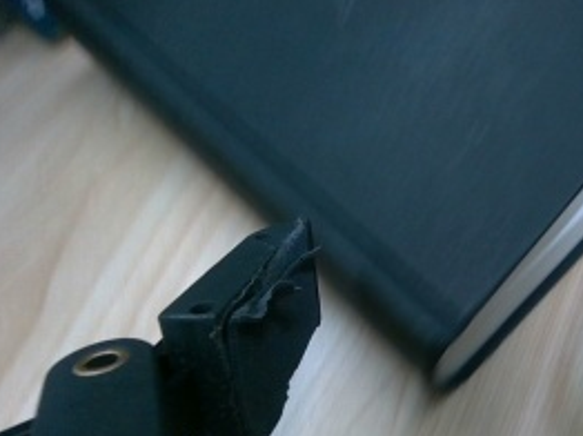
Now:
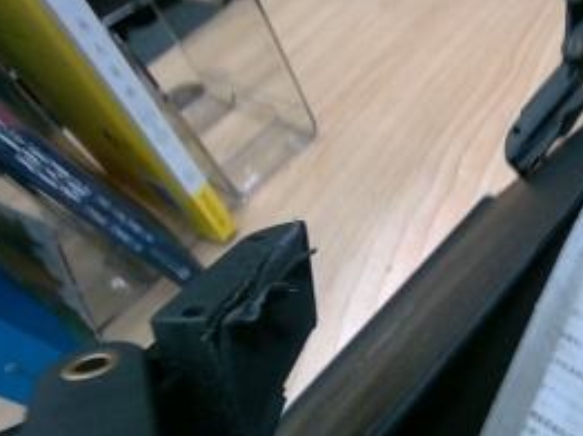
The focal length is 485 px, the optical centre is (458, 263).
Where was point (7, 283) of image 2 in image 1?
out of view
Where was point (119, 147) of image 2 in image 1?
out of view
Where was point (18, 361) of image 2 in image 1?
out of view
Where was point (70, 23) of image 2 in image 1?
out of view
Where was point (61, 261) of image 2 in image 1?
out of view
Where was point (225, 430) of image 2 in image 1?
on the gripper
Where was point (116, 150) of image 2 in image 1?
out of view
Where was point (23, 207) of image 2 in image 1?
out of view
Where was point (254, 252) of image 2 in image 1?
on the gripper
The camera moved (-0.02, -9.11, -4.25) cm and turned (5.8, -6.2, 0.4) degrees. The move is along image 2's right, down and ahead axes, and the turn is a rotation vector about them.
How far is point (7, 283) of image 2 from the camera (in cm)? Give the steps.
In image 1: out of view, so can't triangulate
Depth ~ 23.2 cm
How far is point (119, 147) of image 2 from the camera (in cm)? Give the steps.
In image 1: out of view, so can't triangulate
Depth ~ 26.9 cm
